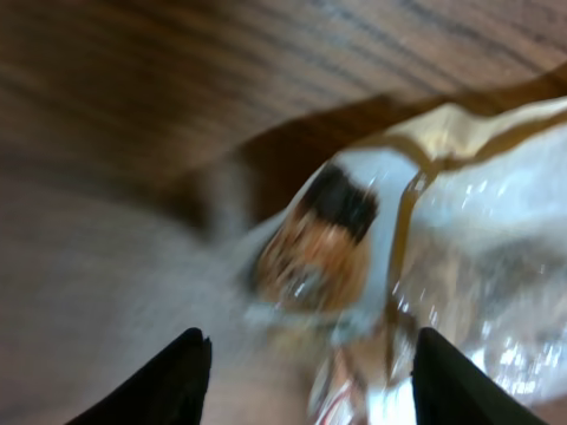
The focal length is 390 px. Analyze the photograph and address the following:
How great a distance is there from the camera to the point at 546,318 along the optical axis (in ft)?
0.418

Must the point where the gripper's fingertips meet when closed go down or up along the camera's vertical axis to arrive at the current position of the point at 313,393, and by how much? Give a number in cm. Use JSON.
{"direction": "down", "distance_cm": 3.5}

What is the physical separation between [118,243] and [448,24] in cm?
10.6

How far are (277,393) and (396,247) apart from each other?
0.252 ft

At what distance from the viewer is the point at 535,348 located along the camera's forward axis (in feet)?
0.436

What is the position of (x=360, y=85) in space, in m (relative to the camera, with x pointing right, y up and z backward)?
(0.020, 0.033, -0.099)

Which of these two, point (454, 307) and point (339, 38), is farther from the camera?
point (454, 307)

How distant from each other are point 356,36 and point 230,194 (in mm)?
53

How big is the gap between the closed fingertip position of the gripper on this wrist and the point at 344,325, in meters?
0.034

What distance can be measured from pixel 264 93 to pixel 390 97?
0.034m

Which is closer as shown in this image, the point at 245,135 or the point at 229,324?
the point at 245,135

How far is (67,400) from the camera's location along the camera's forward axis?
13.5cm

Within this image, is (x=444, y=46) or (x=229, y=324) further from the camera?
(x=229, y=324)

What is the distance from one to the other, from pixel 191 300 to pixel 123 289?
20 mm

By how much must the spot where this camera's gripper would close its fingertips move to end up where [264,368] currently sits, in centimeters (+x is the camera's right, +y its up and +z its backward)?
(-1.2, -2.3, -4.5)

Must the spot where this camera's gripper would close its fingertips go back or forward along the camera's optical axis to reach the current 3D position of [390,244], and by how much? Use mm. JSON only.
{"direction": "forward", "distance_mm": 18}

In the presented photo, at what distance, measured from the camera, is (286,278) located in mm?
118

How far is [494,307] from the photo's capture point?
0.406 feet

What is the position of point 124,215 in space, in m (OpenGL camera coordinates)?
(-0.043, -0.001, -0.107)

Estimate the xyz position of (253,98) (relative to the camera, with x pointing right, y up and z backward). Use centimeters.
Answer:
(-0.7, 2.9, -9.8)

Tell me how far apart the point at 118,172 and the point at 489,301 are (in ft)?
0.394

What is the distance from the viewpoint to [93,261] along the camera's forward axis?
0.369 ft

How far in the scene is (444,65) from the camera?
0.327 feet

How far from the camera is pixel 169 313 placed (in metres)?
0.125

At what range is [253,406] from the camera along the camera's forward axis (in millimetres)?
150
